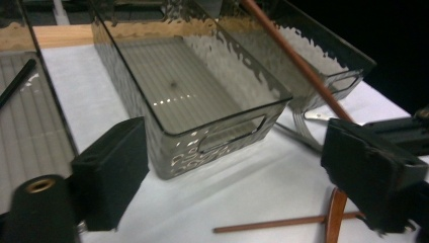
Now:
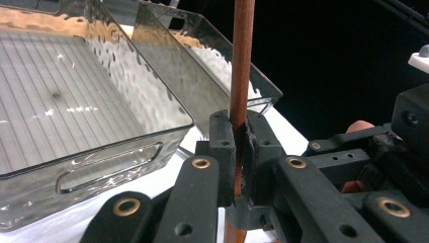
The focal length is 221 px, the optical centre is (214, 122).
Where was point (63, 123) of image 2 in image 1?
[182, 105]
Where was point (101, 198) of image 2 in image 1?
[219, 162]
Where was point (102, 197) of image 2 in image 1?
[220, 161]
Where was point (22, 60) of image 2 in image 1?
[147, 60]
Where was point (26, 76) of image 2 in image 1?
[152, 72]
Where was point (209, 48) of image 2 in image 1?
[288, 27]
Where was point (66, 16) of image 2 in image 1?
[169, 20]
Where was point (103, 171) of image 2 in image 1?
[222, 139]
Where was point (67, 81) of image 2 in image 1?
[177, 73]
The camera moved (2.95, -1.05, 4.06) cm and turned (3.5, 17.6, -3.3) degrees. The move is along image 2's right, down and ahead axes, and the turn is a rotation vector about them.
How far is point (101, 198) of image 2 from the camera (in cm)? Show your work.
Same point in image 1: (219, 162)
Lens distortion: small
Without the rotation = (219, 162) rotated by (-3.5, -17.6, 3.3) degrees = (146, 176)
Parallax in x = 146 - 101 = 45 px
Pixels from centre = 146 - 214 = -68 px
Depth = (focal length * move right - pixels from centre * move ahead) / parallax = (221 * 2.95 - (-68) * 4.06) / 45 = (651.95 - (-276.08)) / 45 = 928.03 / 45 = 20.6 cm
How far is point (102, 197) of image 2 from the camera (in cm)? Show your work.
Same point in image 1: (220, 161)
Lens distortion: small
Without the rotation = (220, 161) rotated by (-3.5, -17.6, 3.3) degrees = (147, 175)
Parallax in x = 147 - 102 = 45 px
Pixels from centre = 147 - 214 = -67 px
Depth = (focal length * move right - pixels from centre * move ahead) / parallax = (221 * 2.95 - (-67) * 4.06) / 45 = (651.95 - (-272.02)) / 45 = 923.97 / 45 = 20.5 cm
